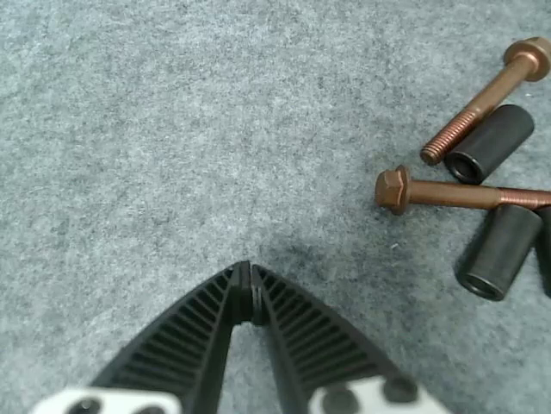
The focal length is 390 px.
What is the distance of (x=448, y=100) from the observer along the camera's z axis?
181 mm

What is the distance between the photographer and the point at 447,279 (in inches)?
6.11

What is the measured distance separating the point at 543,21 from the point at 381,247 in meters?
0.15

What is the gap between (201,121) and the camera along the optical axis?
0.18 metres

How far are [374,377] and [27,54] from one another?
0.22 m

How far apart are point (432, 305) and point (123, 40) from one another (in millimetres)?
190

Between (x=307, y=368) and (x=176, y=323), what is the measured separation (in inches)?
1.45

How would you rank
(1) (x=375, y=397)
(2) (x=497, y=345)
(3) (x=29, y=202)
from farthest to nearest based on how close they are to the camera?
1. (3) (x=29, y=202)
2. (2) (x=497, y=345)
3. (1) (x=375, y=397)

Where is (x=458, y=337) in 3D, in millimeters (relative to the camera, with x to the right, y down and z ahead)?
(70, 49, 148)

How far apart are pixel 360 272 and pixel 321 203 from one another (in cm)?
3.3

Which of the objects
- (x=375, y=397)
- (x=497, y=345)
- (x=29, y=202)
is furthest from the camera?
(x=29, y=202)

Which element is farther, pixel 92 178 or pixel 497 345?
pixel 92 178

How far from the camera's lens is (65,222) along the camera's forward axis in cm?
16.9

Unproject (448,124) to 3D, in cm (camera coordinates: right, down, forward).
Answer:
(7.6, -3.6, 16.9)

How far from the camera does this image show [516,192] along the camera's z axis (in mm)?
156

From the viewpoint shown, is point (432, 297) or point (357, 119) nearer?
point (432, 297)

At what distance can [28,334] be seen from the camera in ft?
0.51

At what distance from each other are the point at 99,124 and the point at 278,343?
0.466 ft

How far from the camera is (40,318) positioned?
0.16m

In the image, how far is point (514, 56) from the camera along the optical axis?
175 millimetres

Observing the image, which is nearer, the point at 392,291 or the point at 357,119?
the point at 392,291

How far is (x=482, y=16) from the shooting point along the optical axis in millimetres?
195

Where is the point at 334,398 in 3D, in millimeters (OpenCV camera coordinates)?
(11, 36, 73)
